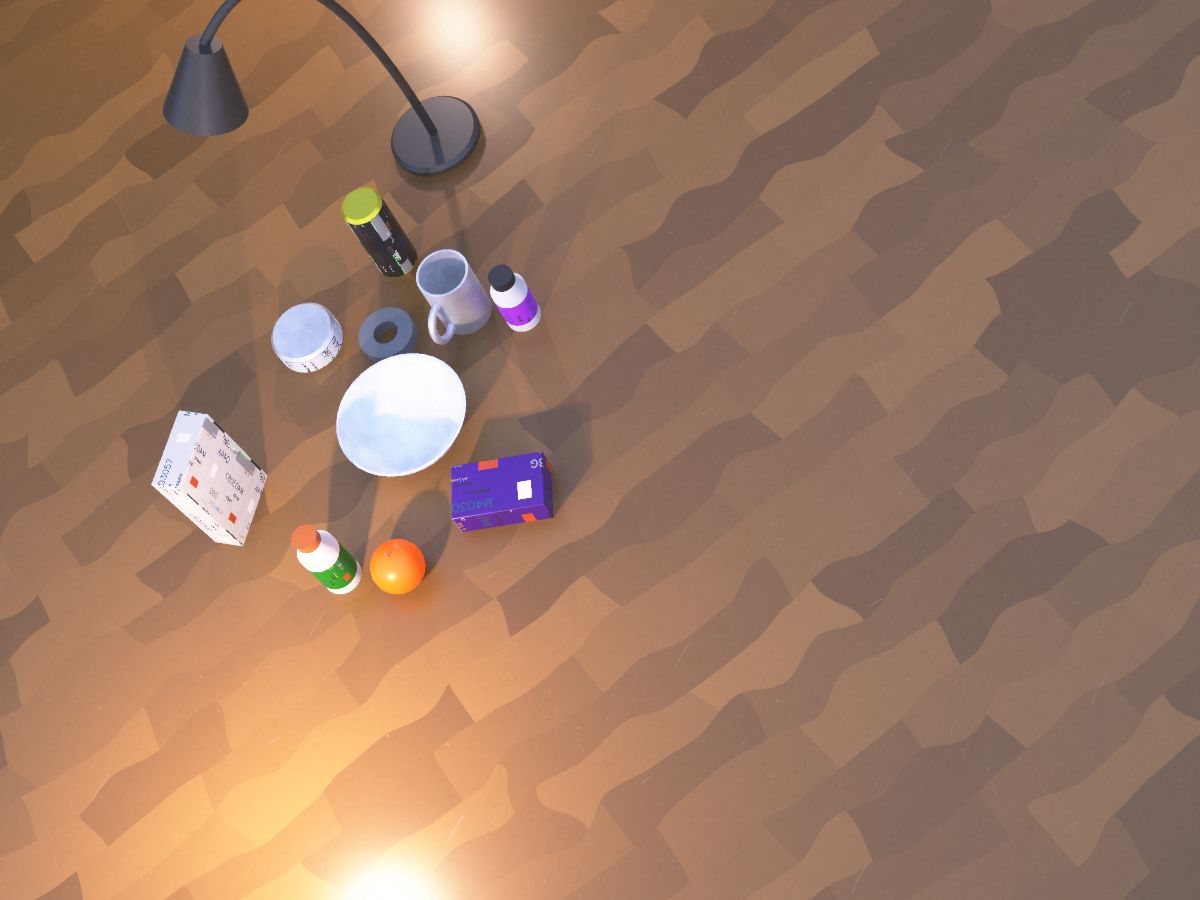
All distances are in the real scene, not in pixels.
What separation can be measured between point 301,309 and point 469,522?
38.5 centimetres

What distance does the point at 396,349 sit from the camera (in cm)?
228.6

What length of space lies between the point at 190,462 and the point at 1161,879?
1.12 m

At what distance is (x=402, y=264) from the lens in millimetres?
2333

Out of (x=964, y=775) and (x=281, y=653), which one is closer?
(x=964, y=775)

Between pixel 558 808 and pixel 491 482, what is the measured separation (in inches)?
15.18

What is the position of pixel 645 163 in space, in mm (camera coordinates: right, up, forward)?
(57, 358, 2336)

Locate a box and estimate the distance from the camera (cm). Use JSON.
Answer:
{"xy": [501, 491], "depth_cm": 213.9}

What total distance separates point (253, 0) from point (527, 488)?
933mm

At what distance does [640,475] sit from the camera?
84.51 inches

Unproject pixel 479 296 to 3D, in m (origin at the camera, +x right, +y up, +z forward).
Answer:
(-0.146, 0.185, 2.258)

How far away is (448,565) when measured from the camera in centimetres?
216.0

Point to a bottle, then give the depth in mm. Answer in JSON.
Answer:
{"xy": [326, 559], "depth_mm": 2106}

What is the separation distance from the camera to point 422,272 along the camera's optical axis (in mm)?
2245

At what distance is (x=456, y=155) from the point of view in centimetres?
239.5

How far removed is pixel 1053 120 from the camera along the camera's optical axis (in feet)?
7.25

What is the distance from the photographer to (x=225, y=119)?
2.11m

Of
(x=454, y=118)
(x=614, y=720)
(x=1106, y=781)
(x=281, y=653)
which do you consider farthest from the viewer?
(x=454, y=118)

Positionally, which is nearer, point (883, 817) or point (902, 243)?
point (883, 817)
